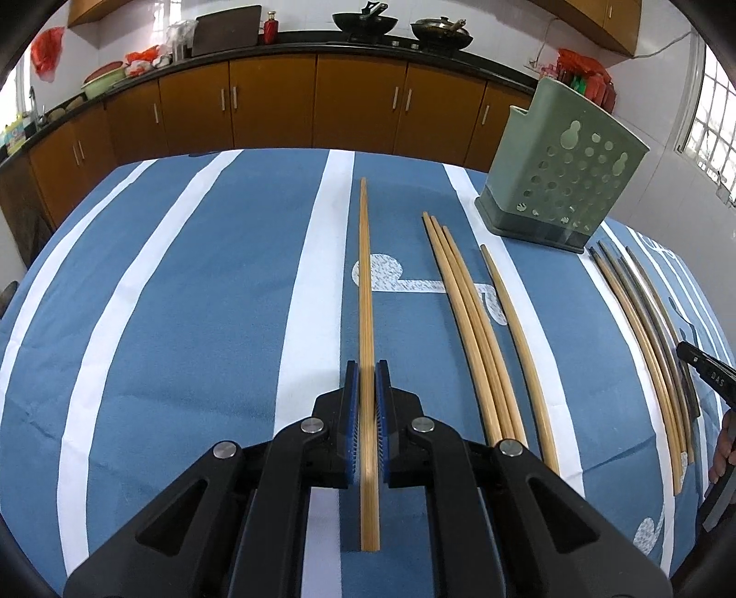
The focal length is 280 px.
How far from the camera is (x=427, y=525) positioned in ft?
0.289

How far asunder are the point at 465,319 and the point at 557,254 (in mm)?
156

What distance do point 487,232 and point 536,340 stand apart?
10.8cm

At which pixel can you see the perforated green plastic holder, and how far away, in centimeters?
(559, 177), 17.5 centimeters

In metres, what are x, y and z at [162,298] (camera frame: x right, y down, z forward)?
(-0.125, 0.000, 0.141)

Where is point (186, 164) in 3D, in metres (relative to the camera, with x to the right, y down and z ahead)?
(-0.207, -0.154, 0.250)

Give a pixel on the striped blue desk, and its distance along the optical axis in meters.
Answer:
(184,299), 0.143 meters

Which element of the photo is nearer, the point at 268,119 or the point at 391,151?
the point at 268,119

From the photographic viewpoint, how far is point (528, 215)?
210mm

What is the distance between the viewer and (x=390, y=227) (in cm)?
20.8

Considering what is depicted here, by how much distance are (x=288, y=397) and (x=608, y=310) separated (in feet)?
0.870

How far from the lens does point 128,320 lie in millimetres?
127

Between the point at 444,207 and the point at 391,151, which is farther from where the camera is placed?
the point at 391,151

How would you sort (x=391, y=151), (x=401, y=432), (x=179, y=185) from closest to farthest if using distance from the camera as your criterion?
(x=401, y=432) → (x=179, y=185) → (x=391, y=151)

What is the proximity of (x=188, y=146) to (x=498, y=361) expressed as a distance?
151.2 cm

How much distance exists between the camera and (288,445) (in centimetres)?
6.7

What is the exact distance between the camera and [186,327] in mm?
132

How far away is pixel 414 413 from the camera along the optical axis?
8.7 cm

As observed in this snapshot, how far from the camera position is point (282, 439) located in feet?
0.228
